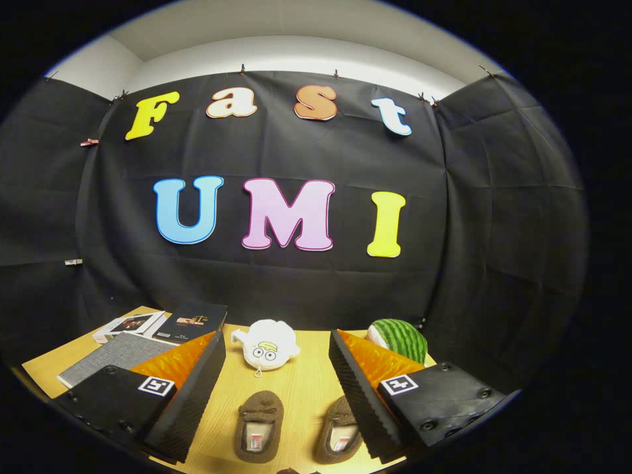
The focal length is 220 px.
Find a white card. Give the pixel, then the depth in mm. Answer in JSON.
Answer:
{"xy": [128, 326], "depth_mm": 416}

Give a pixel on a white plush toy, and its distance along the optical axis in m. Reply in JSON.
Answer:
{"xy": [266, 347], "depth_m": 0.460}

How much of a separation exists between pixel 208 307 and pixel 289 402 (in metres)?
0.437

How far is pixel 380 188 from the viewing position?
2.907 feet

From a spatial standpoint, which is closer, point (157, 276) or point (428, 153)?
point (157, 276)

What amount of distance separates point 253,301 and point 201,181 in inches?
23.97

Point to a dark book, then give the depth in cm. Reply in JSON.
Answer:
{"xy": [193, 321], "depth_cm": 49.5}

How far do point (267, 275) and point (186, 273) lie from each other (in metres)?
0.350

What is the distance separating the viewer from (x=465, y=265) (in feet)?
2.757

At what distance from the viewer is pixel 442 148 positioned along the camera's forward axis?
944 millimetres

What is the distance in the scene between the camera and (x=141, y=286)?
2.409 ft

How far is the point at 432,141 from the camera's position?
93.1 centimetres

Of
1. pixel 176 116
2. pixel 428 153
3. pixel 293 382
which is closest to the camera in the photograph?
pixel 293 382

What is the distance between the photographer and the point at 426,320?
982 mm

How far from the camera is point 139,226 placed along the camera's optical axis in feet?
2.363

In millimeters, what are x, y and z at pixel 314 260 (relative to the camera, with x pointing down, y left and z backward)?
(105, 5, -848)

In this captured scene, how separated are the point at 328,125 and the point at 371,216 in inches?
19.50

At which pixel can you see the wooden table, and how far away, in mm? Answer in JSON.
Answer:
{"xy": [302, 388], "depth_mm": 395}

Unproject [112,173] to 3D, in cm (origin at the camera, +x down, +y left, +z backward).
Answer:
(-38.5, 97.0, -65.3)

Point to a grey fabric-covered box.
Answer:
(118,355)

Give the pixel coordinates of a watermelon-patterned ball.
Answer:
(399, 339)

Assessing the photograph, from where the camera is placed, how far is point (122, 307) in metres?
0.702

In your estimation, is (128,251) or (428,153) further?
(428,153)
